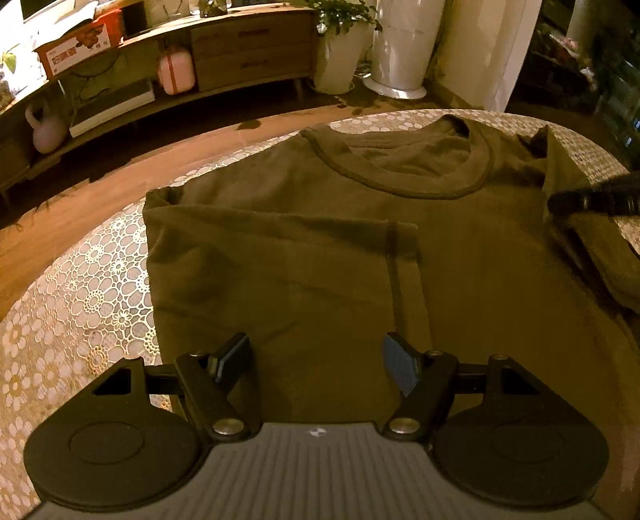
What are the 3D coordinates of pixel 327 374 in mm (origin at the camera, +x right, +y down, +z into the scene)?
(5, 59, 160)

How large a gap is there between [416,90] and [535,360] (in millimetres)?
1645

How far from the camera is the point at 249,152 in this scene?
27.0 cm

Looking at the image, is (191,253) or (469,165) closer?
(191,253)

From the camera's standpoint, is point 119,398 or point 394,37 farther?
point 394,37

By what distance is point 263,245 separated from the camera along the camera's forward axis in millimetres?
194

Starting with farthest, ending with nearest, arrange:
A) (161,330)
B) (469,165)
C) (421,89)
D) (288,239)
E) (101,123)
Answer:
1. (421,89)
2. (101,123)
3. (469,165)
4. (288,239)
5. (161,330)

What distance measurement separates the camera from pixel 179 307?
0.543 ft

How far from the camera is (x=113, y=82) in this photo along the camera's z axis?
3.175 feet

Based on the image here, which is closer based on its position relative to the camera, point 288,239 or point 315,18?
point 288,239

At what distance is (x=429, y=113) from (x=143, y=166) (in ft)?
3.459

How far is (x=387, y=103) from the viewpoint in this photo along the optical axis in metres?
1.325

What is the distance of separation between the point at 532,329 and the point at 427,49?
1.581m

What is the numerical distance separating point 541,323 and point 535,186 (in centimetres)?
17.3

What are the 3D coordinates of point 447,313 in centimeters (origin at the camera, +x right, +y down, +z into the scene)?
(8.5, 3.1, 18.5)

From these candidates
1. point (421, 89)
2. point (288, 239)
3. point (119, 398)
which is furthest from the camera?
point (421, 89)

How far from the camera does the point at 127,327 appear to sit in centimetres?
17.4

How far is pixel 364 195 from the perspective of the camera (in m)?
0.236

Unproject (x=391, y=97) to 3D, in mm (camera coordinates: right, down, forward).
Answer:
(384, -888, 1364)

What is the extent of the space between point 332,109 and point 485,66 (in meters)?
0.838

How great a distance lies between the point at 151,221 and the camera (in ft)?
0.609

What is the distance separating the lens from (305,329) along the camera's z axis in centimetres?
17.3

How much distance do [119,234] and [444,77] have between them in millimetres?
1777
